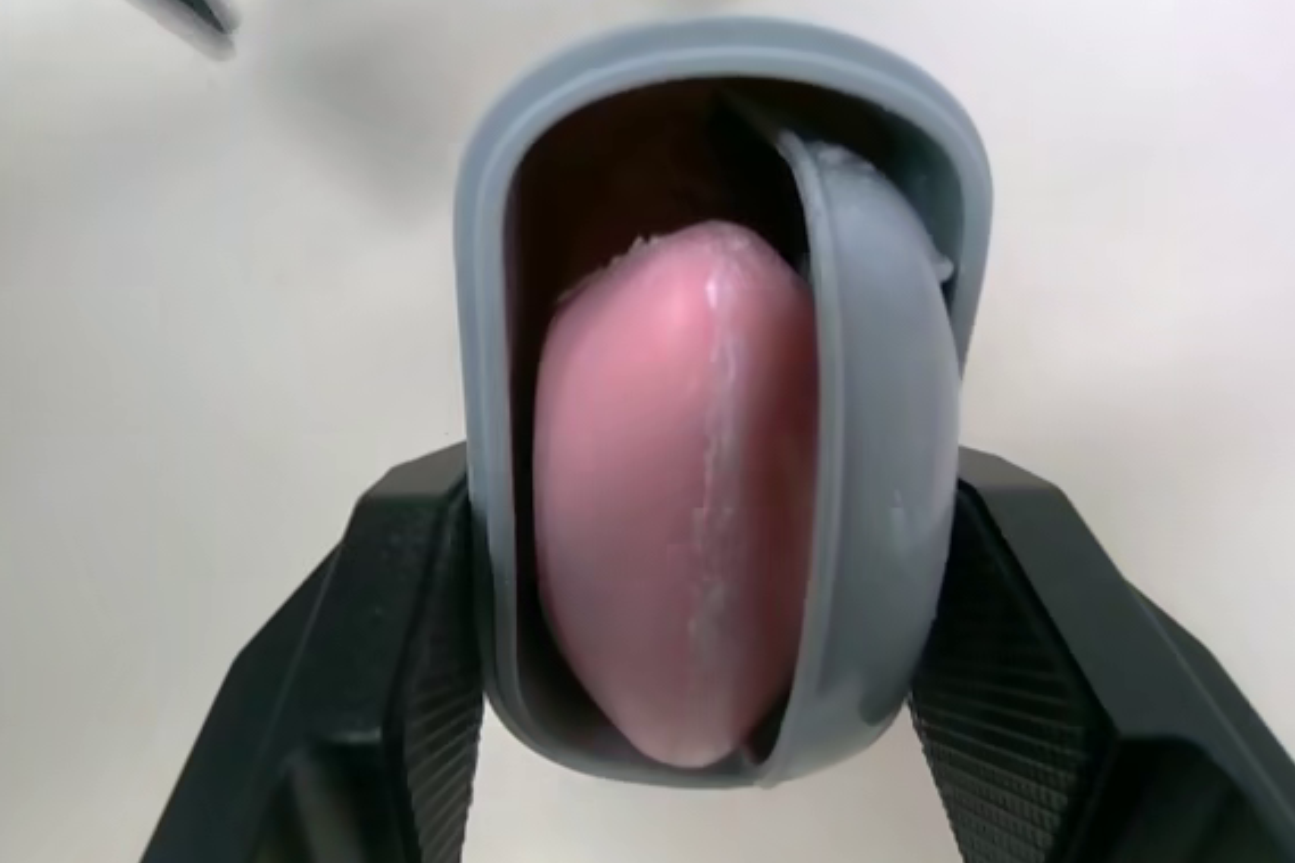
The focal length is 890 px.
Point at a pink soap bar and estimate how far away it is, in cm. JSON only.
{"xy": [661, 488], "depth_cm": 6.0}
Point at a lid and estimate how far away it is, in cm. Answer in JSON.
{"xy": [881, 442], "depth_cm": 5.9}
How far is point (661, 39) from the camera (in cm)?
6.3
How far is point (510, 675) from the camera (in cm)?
7.4
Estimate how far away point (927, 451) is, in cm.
6.1
